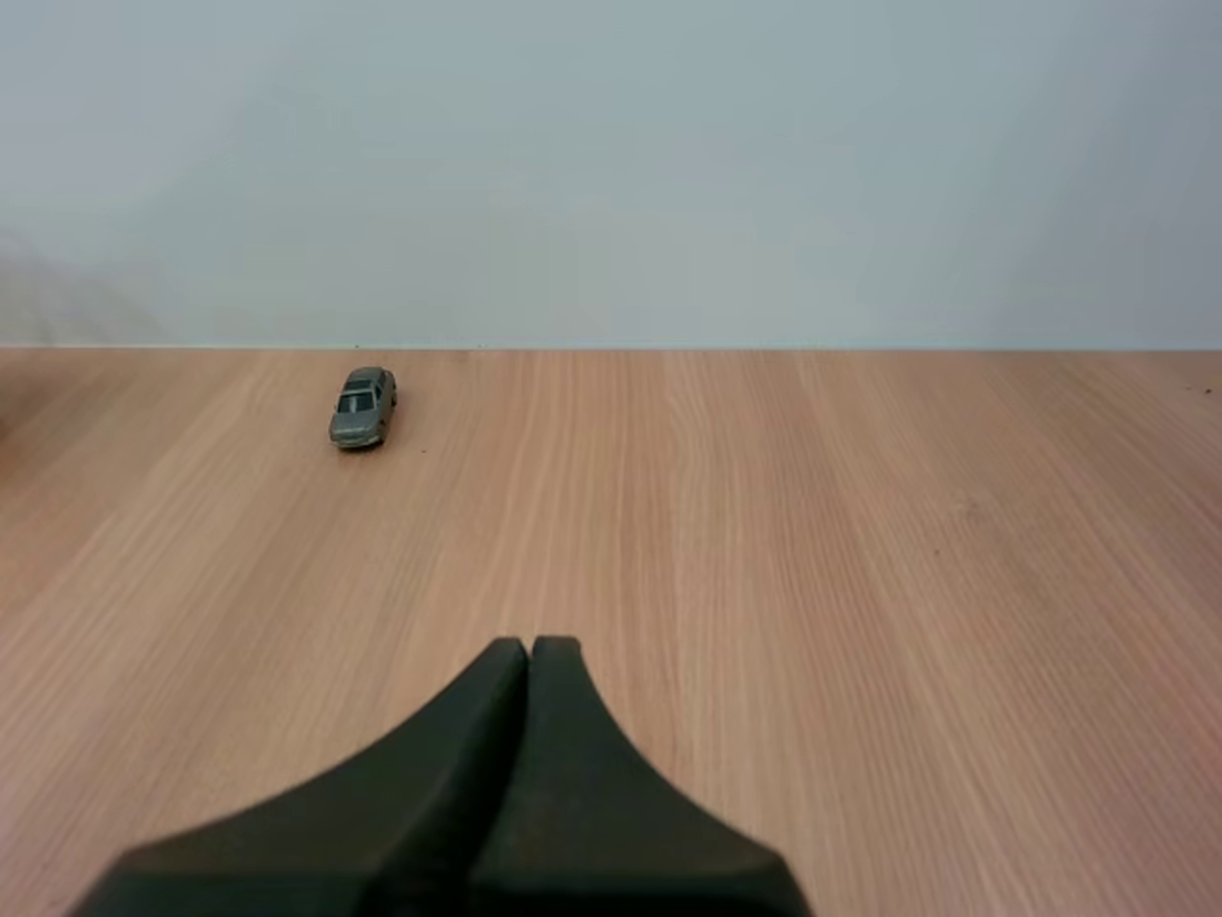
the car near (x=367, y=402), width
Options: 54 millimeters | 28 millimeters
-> 28 millimeters
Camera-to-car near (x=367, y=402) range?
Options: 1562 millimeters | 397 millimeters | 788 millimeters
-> 397 millimeters
